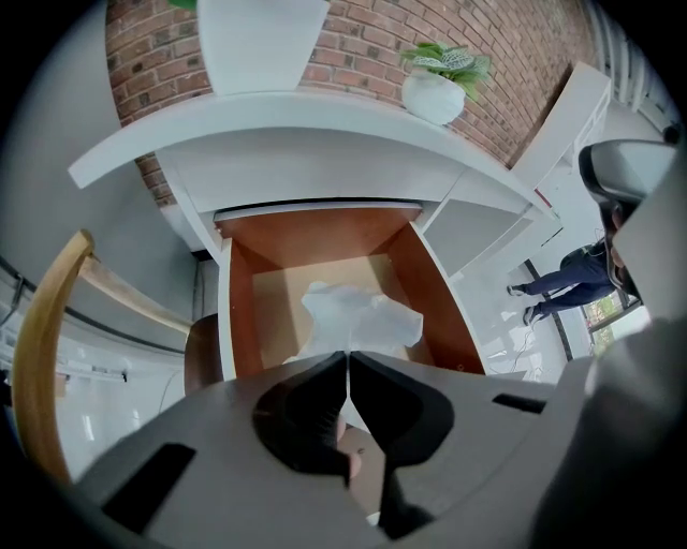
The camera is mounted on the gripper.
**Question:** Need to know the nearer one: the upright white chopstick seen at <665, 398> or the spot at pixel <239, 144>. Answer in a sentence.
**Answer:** I can't see the upright white chopstick here.

**Question:** Where in the image do you see the open drawer, and how far from the camera (in m)?
**Answer:** <240, 310>, 0.17 m

